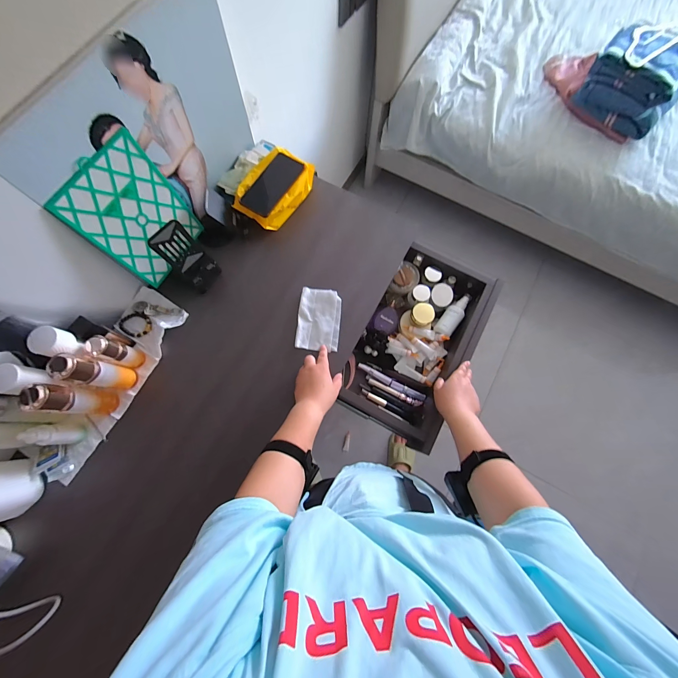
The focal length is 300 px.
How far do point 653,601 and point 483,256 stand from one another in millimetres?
1916

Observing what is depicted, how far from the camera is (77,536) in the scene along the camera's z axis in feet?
1.751

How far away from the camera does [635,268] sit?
1.366 m

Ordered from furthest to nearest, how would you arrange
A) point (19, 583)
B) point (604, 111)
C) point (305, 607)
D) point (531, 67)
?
1. point (531, 67)
2. point (604, 111)
3. point (19, 583)
4. point (305, 607)

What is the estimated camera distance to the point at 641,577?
152.0 cm

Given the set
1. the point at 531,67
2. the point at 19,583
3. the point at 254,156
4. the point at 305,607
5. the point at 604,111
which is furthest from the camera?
the point at 531,67

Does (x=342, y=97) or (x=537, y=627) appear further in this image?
(x=342, y=97)

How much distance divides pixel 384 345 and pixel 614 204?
1.186 m

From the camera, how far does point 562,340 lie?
5.531 feet

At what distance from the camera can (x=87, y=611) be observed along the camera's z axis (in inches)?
20.01

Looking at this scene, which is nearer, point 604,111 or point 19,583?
point 19,583

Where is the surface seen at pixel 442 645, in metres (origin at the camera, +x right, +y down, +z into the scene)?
(0.068, 0.200, 0.197)

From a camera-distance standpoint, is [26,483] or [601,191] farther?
[601,191]

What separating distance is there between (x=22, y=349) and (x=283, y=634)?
1.928 ft

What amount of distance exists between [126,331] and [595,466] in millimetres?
2305

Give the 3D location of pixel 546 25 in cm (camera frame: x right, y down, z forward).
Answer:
(93.5, -141.3, 136.0)

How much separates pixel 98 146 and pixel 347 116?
117.3 cm

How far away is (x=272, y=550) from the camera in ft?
0.948

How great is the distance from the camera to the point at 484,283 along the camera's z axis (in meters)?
0.726

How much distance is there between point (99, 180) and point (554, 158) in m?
1.471

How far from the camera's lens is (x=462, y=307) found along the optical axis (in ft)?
2.441

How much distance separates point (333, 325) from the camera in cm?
65.9

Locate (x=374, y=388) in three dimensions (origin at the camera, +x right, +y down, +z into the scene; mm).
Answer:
(87, 119, 728)
